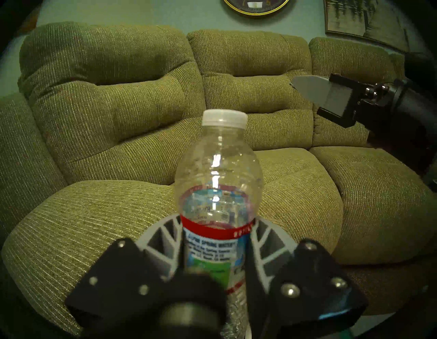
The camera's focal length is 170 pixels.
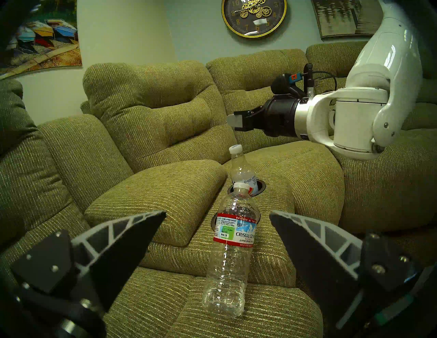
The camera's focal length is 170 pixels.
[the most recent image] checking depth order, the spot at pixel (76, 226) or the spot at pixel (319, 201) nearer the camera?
The spot at pixel (76, 226)

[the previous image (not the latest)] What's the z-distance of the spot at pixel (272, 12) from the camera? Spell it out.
One hundred two centimetres

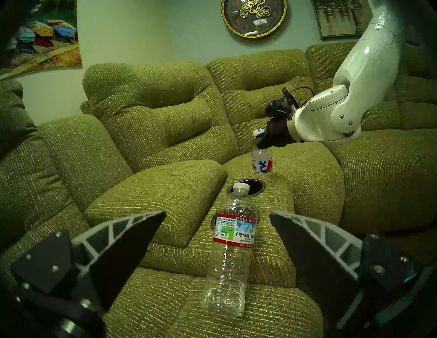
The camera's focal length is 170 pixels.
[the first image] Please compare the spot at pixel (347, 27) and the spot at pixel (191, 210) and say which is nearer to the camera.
The spot at pixel (191, 210)

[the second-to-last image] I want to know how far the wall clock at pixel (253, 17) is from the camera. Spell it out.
One hundred twenty-eight centimetres

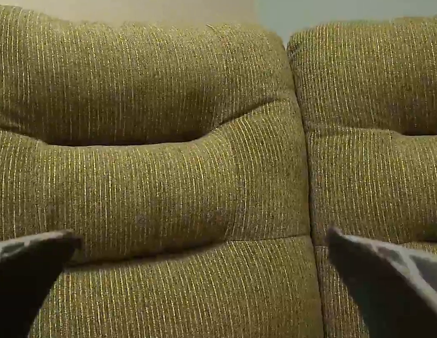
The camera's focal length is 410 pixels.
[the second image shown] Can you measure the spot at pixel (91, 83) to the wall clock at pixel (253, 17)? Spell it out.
One hundred forty-eight centimetres

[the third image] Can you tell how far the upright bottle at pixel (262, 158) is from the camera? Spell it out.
Forty-six centimetres

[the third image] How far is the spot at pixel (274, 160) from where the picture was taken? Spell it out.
Seventy-seven centimetres

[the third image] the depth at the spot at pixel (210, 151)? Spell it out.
Eighty-eight centimetres

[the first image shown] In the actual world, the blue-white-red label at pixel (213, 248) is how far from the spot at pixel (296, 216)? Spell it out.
Forty-two centimetres

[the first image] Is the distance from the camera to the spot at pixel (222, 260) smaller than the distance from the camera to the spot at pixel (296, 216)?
Yes

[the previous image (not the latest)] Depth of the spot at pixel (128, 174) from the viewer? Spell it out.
Sixty-nine centimetres

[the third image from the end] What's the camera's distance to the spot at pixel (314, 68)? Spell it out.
One hundred two centimetres

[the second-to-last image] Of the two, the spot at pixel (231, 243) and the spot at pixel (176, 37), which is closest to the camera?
The spot at pixel (231, 243)

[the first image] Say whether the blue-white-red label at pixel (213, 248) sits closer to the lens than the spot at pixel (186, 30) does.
Yes

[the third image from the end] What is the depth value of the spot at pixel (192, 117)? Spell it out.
Eighty-six centimetres

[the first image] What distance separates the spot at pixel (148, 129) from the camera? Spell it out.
Sixty centimetres

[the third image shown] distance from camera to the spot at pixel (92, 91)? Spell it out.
Sixty-two centimetres

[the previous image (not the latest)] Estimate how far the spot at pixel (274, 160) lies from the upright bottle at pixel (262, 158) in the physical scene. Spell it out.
Thirty-five centimetres

